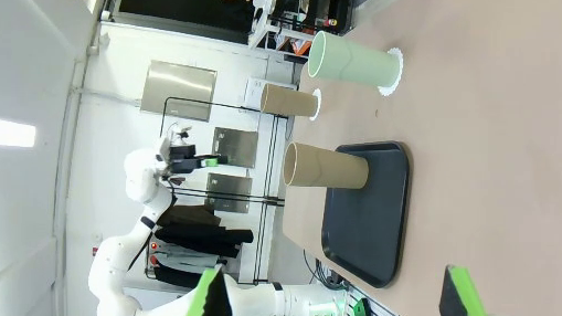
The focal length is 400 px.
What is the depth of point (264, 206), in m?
4.71
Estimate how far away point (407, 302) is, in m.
0.61
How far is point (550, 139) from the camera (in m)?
0.39
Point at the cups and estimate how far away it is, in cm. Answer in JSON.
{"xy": [350, 64], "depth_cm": 68.8}
